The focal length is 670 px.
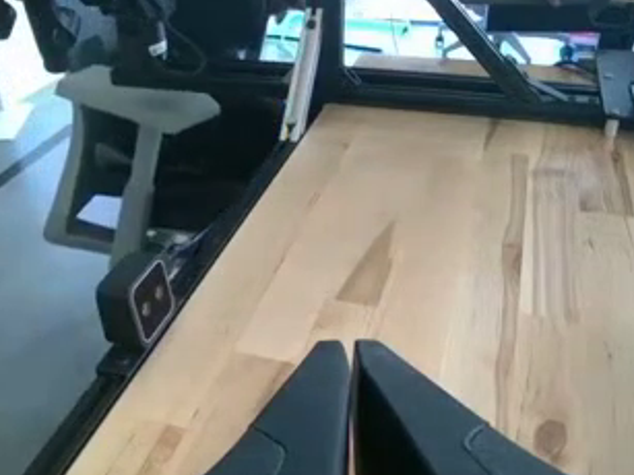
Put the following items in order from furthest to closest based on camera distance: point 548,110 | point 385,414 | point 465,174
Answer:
point 548,110, point 465,174, point 385,414

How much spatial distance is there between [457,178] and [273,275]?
222 millimetres

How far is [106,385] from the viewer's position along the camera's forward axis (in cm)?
41.1

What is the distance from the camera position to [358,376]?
9.2 cm

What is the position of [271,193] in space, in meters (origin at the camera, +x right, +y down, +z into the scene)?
(-0.042, -0.040, 0.613)

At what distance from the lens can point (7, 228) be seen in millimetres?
2039

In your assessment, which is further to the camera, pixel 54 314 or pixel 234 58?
pixel 54 314

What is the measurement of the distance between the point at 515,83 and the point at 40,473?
0.60 m

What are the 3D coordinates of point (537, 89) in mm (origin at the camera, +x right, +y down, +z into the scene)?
(239, -160, 743)

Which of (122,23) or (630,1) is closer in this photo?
(630,1)

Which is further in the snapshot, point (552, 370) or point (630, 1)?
point (630, 1)

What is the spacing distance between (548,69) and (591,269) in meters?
0.39

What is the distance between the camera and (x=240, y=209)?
594 mm

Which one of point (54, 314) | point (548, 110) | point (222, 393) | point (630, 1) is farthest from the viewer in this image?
point (54, 314)

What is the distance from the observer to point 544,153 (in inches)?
26.42

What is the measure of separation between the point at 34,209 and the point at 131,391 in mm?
1914

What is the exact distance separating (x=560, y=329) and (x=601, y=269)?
8.4 centimetres

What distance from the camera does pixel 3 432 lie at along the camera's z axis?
4.450 feet

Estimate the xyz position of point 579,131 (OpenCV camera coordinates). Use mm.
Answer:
(273, -111, 715)

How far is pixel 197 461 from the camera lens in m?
0.36

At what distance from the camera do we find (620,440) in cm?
37.3

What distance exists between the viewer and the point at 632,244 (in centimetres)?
53.6

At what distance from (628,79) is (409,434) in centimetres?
78.4
